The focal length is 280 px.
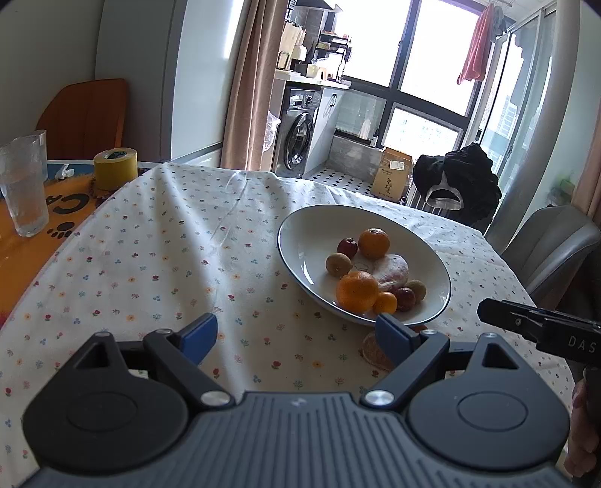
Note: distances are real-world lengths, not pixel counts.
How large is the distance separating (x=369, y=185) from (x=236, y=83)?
197.2cm

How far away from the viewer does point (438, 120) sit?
2265mm

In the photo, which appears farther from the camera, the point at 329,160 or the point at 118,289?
the point at 329,160

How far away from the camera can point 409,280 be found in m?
0.33

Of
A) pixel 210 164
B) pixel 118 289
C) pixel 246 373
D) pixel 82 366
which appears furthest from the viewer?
pixel 210 164

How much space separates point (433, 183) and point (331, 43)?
2034mm

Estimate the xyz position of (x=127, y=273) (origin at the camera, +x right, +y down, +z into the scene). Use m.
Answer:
(-0.174, 0.023, 0.250)

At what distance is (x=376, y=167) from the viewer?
267.8 cm

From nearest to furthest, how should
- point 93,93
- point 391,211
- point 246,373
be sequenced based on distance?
point 246,373
point 391,211
point 93,93

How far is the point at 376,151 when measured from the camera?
2.59 meters

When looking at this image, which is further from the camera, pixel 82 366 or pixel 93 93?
pixel 93 93

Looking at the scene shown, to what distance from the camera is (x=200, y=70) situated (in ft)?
2.62

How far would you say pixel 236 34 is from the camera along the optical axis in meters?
0.85

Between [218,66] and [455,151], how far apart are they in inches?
44.59

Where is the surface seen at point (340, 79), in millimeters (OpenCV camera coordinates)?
(424, -1651, 2319)

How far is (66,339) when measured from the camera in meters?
0.17

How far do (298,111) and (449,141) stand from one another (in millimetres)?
1682

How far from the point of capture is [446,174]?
1102 mm

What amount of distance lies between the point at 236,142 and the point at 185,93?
15.33 inches

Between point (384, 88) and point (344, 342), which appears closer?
point (344, 342)

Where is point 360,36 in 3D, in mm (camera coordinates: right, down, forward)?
(635, -2145, 2143)

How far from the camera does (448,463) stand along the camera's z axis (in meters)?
0.04

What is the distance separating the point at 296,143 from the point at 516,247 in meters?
1.53
